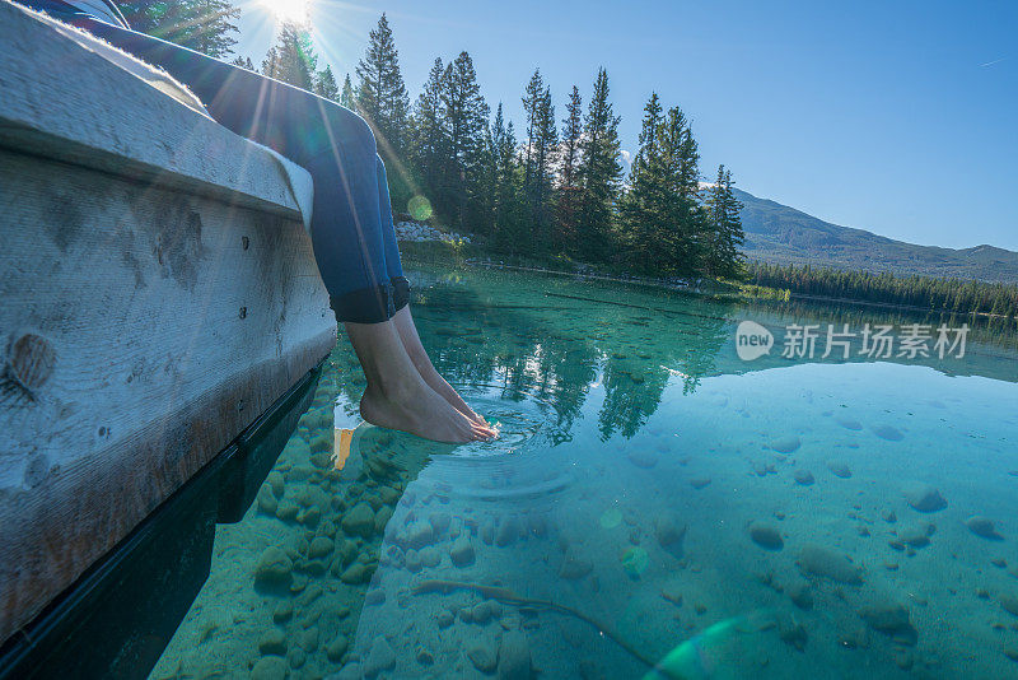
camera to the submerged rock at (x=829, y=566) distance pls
~2.29 m
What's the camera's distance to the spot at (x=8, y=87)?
~1.22 m
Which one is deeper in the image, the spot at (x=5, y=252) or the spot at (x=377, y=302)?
The spot at (x=377, y=302)
